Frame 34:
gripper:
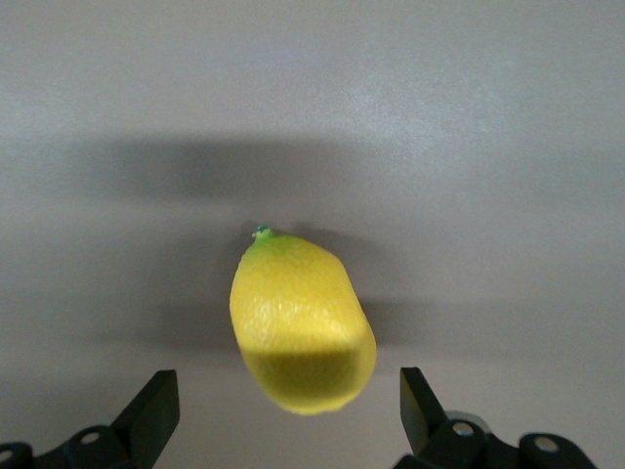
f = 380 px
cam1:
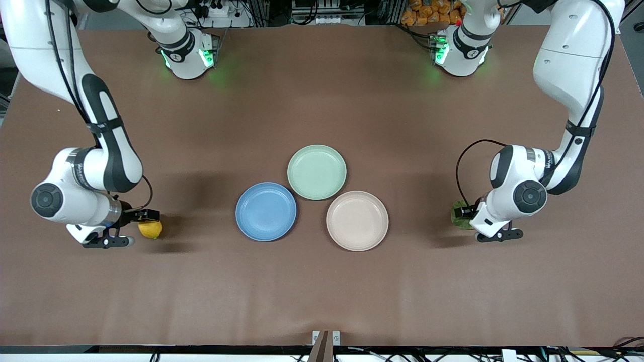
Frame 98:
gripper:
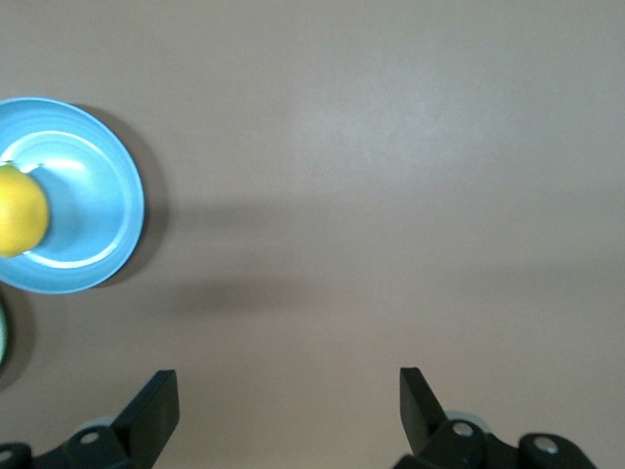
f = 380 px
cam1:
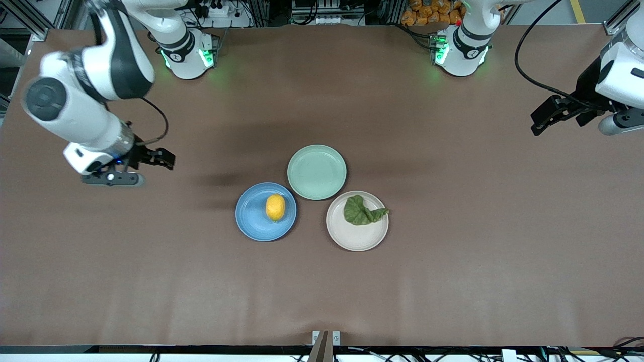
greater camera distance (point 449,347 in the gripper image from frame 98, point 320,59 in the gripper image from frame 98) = point 449,347 in the gripper image from frame 98
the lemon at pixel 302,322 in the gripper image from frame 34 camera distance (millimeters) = 158
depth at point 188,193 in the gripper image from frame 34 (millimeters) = 198
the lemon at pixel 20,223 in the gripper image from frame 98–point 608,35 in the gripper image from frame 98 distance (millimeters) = 611
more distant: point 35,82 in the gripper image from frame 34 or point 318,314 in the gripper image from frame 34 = point 35,82 in the gripper image from frame 34
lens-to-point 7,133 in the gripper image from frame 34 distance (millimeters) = 193
